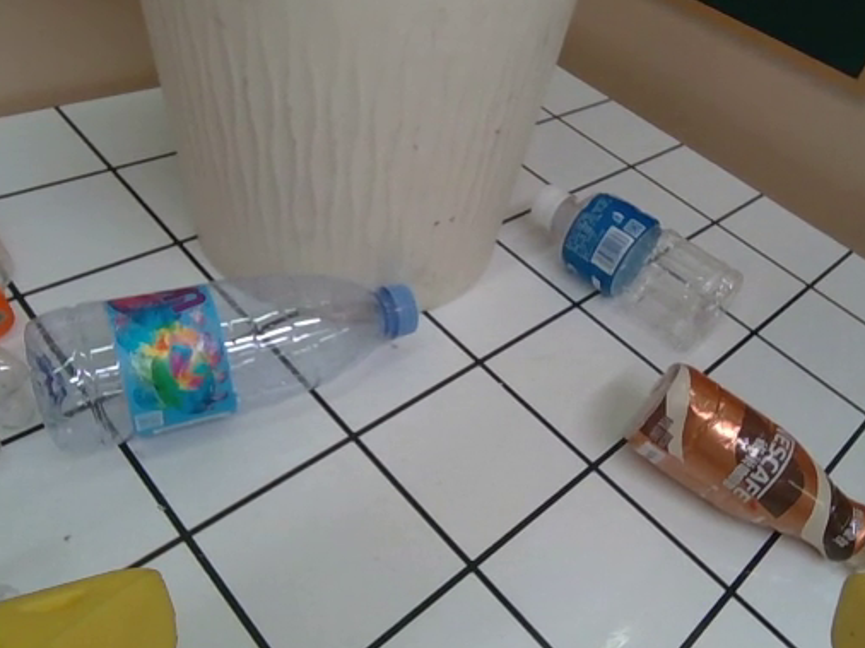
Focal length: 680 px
Q1. need to line the fingers up with the rainbow-labelled bottle located at column 171, row 356, which way, left or right?
A1. Relative to the gripper, the rainbow-labelled bottle located at column 171, row 356 is on the left.

Q2. How far away is the blue-labelled bottle located at column 626, row 253 from the hand's fingertips? Roughly is fine.
A2. From the end effector fingertips to the blue-labelled bottle located at column 626, row 253 it is 40cm.

Q3. By how much, and which way, is the brown-labelled bottle located at column 746, row 460 off to the side of the gripper? Roughly is fine.
A3. The lateral move that lines the hand up with the brown-labelled bottle located at column 746, row 460 is 13cm to the right.

